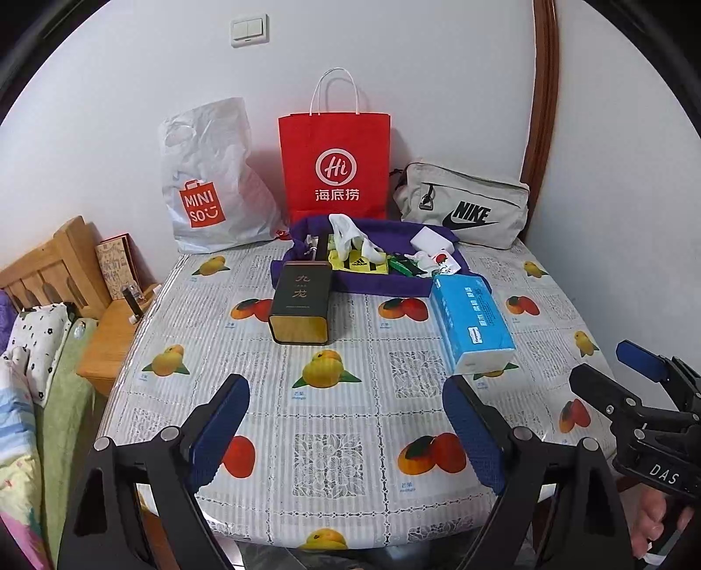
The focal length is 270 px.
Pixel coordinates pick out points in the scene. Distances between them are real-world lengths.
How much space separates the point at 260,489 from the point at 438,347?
30.9 centimetres

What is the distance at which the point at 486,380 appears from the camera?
0.34 m

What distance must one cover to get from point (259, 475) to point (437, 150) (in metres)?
0.79

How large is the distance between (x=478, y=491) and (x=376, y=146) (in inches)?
23.71

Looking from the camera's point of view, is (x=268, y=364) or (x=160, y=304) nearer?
(x=268, y=364)

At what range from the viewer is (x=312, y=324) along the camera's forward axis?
353mm

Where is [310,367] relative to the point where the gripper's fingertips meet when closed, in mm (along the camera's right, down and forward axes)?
(-48, 50, 228)

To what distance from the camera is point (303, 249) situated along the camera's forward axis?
503 mm

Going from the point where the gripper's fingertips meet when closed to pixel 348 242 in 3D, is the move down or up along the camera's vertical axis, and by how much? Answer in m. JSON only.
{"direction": "up", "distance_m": 0.138}

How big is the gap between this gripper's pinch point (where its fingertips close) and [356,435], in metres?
0.20

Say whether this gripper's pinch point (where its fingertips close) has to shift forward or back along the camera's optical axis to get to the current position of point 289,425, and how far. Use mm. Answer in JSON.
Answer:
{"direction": "forward", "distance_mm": 163}

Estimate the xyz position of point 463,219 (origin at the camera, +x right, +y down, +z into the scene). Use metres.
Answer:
(0.273, -0.197, 0.561)

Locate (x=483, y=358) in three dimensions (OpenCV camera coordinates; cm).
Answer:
(18.2, 7.2, 31.9)

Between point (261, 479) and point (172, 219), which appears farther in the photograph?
point (172, 219)

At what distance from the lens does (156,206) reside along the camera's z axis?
606mm

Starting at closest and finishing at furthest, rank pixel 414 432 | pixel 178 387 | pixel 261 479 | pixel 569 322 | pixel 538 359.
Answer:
1. pixel 261 479
2. pixel 414 432
3. pixel 178 387
4. pixel 538 359
5. pixel 569 322

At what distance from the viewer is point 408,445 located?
0.28 meters

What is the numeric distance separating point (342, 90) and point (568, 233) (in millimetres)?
719

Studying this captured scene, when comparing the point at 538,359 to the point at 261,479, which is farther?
the point at 538,359

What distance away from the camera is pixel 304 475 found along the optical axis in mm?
250

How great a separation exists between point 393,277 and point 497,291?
0.726ft

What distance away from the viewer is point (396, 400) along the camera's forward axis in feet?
1.05

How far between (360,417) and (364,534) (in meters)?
0.14

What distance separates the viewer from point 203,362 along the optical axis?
35.2 cm

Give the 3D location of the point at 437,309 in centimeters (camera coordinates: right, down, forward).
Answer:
(14.6, 0.8, 41.4)

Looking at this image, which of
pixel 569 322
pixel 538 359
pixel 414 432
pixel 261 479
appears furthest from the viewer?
pixel 569 322

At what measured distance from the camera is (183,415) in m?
0.29
